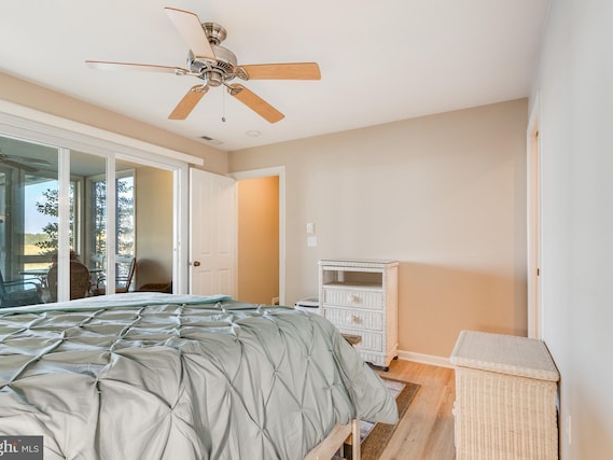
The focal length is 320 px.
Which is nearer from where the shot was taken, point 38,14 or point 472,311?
point 38,14

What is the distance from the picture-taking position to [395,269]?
129 inches

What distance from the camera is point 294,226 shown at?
410 centimetres

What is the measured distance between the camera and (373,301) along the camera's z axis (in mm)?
3053

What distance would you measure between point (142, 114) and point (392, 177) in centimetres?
263

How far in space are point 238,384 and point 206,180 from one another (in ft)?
11.2

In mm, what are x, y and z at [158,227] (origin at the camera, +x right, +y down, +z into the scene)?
(-2229, -33, 4942)

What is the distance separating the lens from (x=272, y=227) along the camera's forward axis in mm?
5456

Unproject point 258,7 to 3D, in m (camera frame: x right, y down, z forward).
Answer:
(-0.26, -1.21, 1.76)

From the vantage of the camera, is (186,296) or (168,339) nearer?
(168,339)

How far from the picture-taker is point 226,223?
446 centimetres

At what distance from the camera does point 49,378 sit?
86cm

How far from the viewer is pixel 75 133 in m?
2.92

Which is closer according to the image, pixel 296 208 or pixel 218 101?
pixel 218 101

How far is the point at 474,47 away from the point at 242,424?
2.50 meters

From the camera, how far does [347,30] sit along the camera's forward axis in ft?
6.44

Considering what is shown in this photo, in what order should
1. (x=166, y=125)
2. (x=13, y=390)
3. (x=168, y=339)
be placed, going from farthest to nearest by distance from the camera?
(x=166, y=125), (x=168, y=339), (x=13, y=390)

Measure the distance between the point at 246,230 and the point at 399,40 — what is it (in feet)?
11.2

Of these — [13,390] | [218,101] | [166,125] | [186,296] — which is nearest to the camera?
[13,390]

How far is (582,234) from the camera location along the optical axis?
3.50ft

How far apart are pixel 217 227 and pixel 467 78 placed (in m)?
3.24

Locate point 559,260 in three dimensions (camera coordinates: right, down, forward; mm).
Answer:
(1136, 135, 1425)

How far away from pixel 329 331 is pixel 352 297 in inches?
60.1
